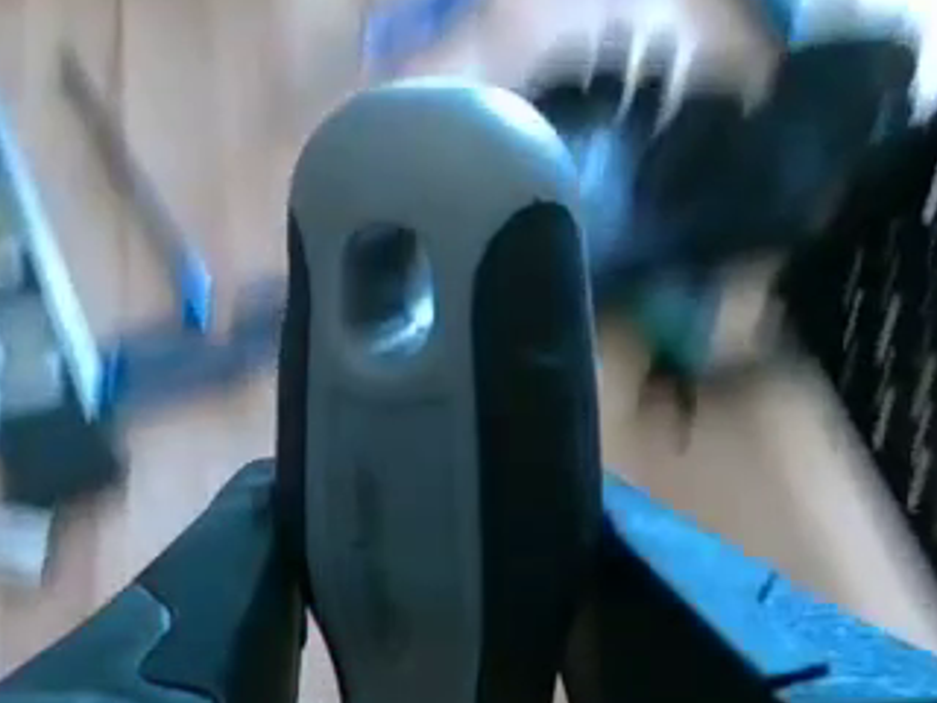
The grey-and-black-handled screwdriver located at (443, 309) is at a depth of 3.1 inches.
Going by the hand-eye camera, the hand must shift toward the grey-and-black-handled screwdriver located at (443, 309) up.
